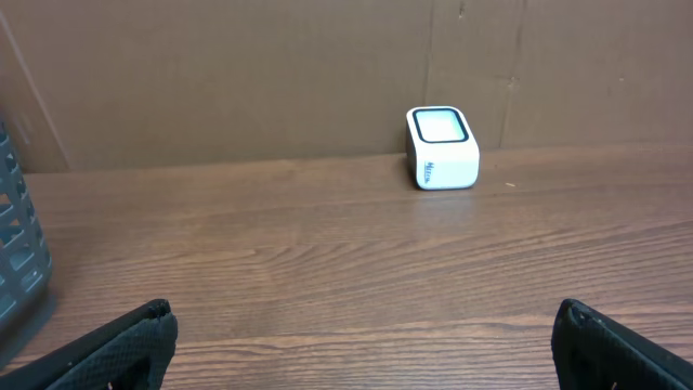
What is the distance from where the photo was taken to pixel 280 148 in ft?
2.091

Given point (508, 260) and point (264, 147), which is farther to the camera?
point (264, 147)

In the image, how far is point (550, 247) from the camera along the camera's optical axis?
390 millimetres

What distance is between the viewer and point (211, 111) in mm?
599

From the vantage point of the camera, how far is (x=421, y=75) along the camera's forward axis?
0.578m

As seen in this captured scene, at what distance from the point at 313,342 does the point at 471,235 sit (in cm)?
22.5

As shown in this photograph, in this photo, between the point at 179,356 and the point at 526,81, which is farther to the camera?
the point at 526,81

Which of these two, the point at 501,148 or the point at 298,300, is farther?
the point at 501,148

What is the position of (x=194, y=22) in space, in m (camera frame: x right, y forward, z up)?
(-0.235, 0.530, 0.265)

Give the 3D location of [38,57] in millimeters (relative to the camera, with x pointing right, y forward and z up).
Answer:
(-492, 552, 219)

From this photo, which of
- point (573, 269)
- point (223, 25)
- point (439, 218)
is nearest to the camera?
point (573, 269)

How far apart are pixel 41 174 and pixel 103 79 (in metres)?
0.200

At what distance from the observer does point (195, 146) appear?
2.072 feet

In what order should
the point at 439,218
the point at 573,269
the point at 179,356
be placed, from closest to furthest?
the point at 179,356
the point at 573,269
the point at 439,218

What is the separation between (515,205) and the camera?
467mm

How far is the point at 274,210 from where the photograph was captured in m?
0.473

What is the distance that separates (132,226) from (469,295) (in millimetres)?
412

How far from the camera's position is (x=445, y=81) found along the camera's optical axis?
584 millimetres

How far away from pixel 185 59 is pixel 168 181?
197 mm

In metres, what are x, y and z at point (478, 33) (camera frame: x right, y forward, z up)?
(0.203, 0.548, 0.256)

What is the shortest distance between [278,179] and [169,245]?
19.5 cm

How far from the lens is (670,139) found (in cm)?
65.2

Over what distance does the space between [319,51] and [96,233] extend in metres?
0.404
